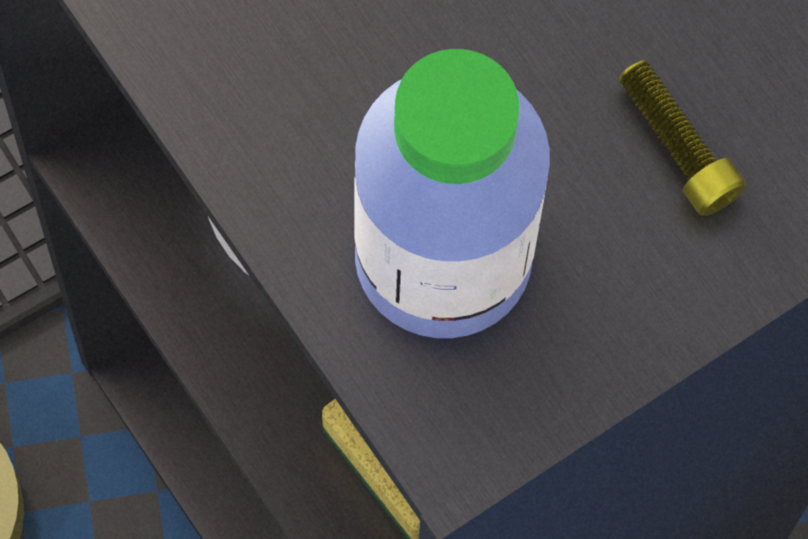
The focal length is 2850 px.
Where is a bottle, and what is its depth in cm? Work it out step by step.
Position in the image: (449, 195)
Endpoints: (355, 193), (544, 193)
Apparent span = 544 - 355 = 189 px
Physical span: about 4.8 cm
Distance = focal length * physical span / apparent span = 2850 * 4.8 / 189 = 72.4 cm
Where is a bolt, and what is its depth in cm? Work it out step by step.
Position in the image: (683, 142)
Endpoints: (630, 67), (727, 205)
Apparent span = sqrt((727 - 630)^2 + (205 - 67)^2) = 169 px
Physical span: about 4.7 cm
Distance = focal length * physical span / apparent span = 2850 * 4.7 / 169 = 79.3 cm
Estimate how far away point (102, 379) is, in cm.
133.8
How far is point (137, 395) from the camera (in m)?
1.336
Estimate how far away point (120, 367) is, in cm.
134.0
